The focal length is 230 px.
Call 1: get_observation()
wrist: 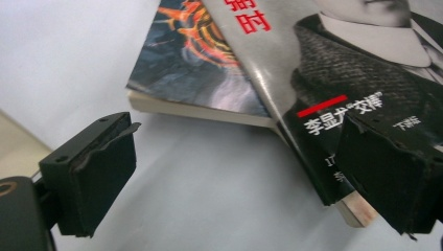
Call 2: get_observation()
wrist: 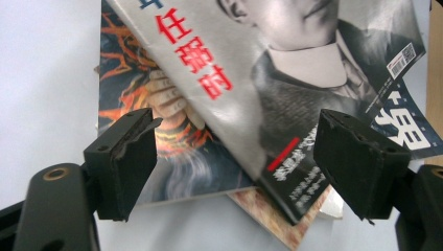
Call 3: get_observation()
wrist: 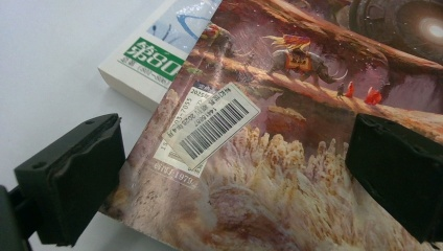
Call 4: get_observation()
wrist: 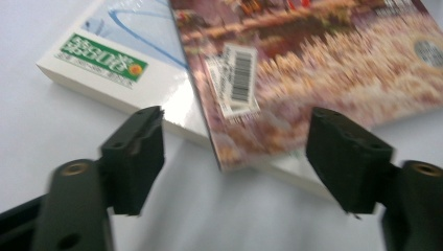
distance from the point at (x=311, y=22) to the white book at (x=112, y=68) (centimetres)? around 12.8 centimetres
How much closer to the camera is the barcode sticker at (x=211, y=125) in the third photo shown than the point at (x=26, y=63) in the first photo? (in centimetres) 5.1 centimetres
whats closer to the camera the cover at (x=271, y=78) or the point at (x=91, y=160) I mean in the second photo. the point at (x=91, y=160)
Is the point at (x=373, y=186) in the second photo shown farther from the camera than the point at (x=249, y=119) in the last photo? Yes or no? no
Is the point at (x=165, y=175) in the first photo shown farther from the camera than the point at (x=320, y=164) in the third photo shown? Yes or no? yes
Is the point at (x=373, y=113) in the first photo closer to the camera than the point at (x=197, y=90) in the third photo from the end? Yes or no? yes
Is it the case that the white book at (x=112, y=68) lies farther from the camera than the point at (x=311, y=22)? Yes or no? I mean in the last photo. no
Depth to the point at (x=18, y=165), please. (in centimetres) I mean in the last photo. around 11.8 centimetres
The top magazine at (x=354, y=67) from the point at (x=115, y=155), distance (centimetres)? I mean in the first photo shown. around 12.9 centimetres
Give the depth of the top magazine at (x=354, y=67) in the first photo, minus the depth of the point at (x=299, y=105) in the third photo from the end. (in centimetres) -2.6 centimetres
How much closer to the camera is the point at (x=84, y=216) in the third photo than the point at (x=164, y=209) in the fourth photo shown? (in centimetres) 5.5 centimetres
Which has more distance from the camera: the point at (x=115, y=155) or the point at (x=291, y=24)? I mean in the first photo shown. the point at (x=291, y=24)
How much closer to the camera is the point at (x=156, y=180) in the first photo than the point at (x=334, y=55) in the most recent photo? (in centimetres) 2.3 centimetres
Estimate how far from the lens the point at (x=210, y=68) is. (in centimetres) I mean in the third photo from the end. around 13.4 centimetres
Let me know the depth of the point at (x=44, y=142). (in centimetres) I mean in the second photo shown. around 16.5 centimetres
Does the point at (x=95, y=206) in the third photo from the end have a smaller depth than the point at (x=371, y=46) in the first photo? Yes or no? yes
